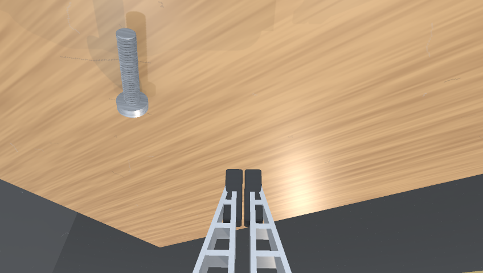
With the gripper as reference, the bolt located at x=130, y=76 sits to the left.
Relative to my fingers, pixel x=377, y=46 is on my right.
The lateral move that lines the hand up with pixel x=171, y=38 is 4.1 cm to the left.
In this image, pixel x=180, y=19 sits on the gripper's left.
